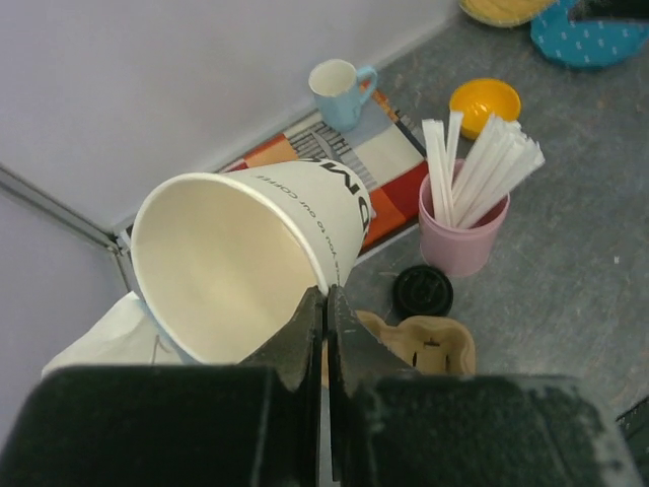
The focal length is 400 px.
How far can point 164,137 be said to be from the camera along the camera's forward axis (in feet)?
2.353

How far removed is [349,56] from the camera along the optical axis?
797mm

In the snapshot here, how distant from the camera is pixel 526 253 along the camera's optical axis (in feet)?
1.972

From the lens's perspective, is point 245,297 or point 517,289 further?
point 517,289

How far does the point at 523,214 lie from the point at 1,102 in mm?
780

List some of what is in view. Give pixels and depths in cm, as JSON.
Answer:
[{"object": "cup", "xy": [255, 255], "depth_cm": 20.4}, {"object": "lid", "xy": [423, 290], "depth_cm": 58.2}, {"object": "carrier", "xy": [436, 346], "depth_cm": 55.2}]

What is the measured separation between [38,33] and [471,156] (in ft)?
1.897

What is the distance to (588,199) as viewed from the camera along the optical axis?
24.22 inches

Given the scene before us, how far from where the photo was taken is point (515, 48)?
768mm

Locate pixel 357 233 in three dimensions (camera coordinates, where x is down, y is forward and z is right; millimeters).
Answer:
(-5, 194, 13)

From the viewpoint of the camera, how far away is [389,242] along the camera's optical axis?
652mm

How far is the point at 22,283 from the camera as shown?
0.527m

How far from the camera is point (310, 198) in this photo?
0.161m

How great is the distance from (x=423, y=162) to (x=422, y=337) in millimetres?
312

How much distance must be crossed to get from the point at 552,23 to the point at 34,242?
99.4cm

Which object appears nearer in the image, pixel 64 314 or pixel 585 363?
pixel 585 363

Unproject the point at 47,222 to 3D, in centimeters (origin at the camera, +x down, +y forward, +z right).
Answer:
(-3.8, 66.4, -47.8)

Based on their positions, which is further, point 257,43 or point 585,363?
point 257,43
